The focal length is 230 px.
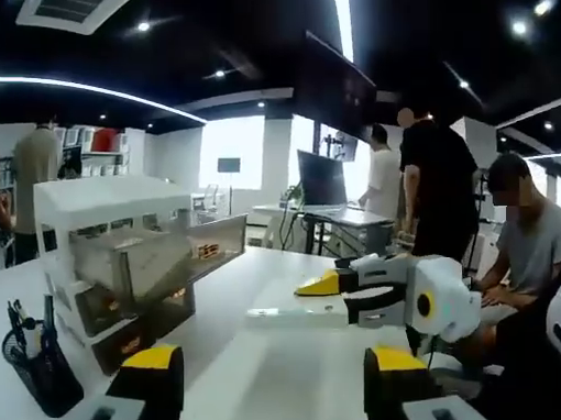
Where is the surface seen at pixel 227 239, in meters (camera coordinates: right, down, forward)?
(-0.065, 0.035, 0.278)

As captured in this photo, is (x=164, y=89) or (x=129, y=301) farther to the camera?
(x=164, y=89)

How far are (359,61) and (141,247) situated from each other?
3435 mm

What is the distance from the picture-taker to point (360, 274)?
0.222 metres

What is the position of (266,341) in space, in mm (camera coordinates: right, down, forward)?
(-21, 207, 325)

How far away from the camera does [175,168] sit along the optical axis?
5.066m

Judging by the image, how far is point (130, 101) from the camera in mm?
3649

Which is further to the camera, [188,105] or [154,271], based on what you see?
[188,105]

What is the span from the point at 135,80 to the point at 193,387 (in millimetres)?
4408

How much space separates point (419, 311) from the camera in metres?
0.182

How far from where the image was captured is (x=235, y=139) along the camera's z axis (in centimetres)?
501.7

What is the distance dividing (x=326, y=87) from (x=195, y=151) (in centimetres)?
481.7

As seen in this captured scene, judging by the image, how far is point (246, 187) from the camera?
505.2 cm

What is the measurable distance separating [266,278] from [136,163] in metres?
5.442

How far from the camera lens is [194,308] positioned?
14.95 inches

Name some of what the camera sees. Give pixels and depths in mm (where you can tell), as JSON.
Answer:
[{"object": "black mesh pen holder", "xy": [39, 365]}, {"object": "white desk", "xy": [257, 411], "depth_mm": 186}]

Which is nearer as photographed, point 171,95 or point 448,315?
point 448,315

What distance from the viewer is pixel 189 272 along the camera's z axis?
210mm
